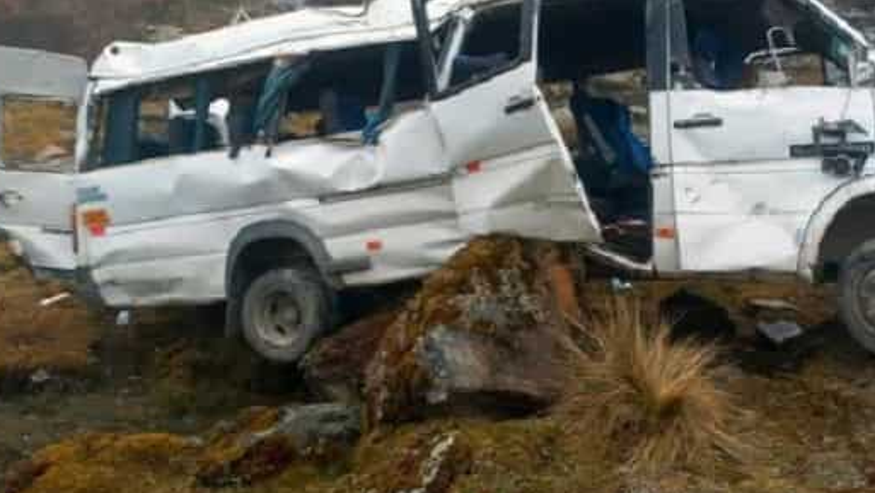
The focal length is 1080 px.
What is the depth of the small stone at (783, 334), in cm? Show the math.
Endpoints: (759, 334), (804, 330)
Real span ≈ 28.7 cm
Span in the image = sqrt((804 - 759)^2 + (334 - 330)^2) = 45 px
Distance = focal length * real span / span in the image = 1080 * 28.7 / 45 = 688.8 cm
